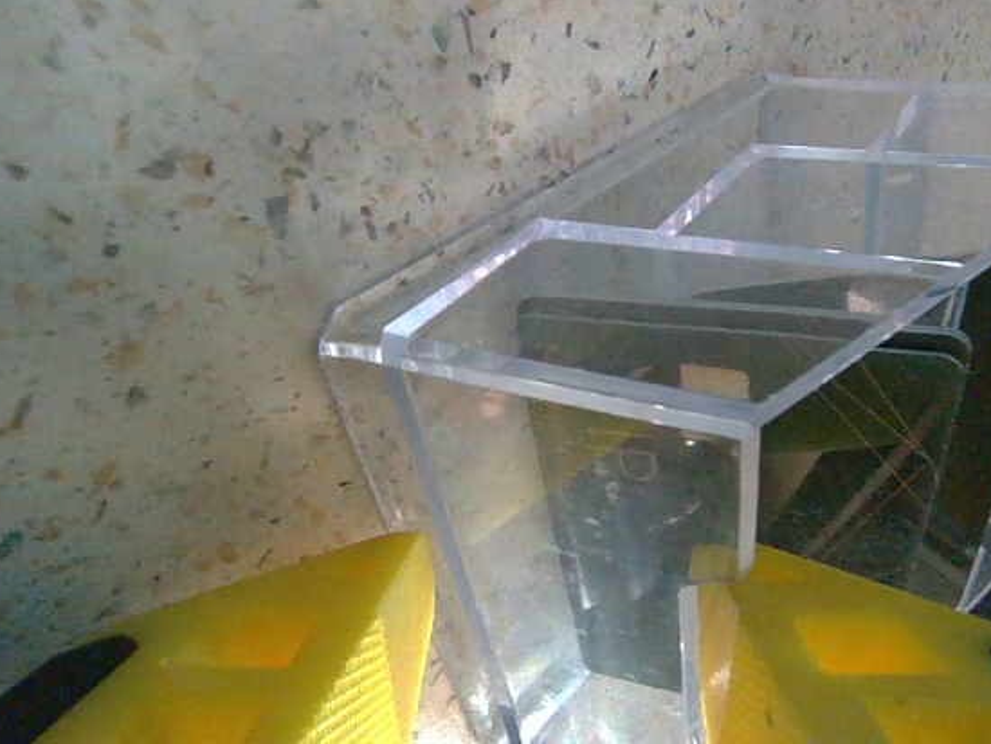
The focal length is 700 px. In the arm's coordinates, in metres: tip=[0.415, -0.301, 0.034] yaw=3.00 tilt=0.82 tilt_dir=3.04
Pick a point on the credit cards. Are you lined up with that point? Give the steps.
Credit cards: at (638, 474)
Where the gripper would land if lowered vertically: (557, 568)
Error right in the image ≈ -0.003 m
Error up in the image ≈ 0.025 m
Image right, in the arm's axes = (cos(yaw), sin(yaw)) = (cos(3.00), sin(3.00)) = (-0.990, 0.141)
Image up, in the arm's axes = (-sin(yaw), cos(yaw)) = (-0.141, -0.990)
Move = error right × image right + error up × image up = -0.003 × (-0.990, 0.141) + 0.025 × (-0.141, -0.990) = (-0.001, -0.025) m
Target = tip + move = (0.415, -0.301) + (-0.001, -0.025) = (0.414, -0.326) m
Distance to move = √((-0.001)² + (-0.025)²) = 0.025 m
Lined up (within 0.02 m)? 0.025 ≥ 0.02, so no
